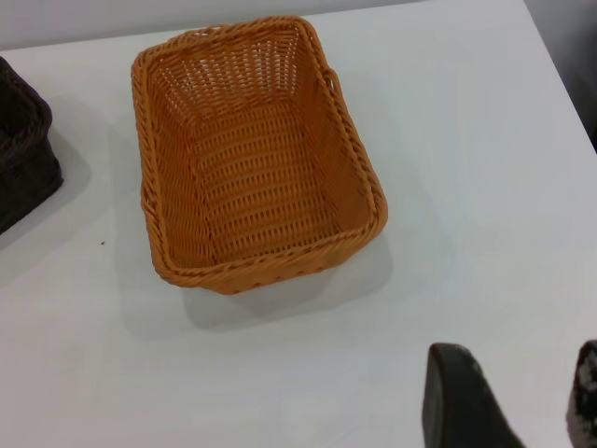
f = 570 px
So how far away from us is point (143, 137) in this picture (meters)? About 0.518 meters.
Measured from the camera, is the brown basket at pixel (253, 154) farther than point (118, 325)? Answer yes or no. Yes.
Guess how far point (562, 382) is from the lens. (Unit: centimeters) About 45.8 centimeters.
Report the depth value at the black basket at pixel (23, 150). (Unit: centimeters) About 53.2 centimeters.
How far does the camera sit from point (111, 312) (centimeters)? About 52.5 centimeters.
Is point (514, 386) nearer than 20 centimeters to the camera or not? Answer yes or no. No.
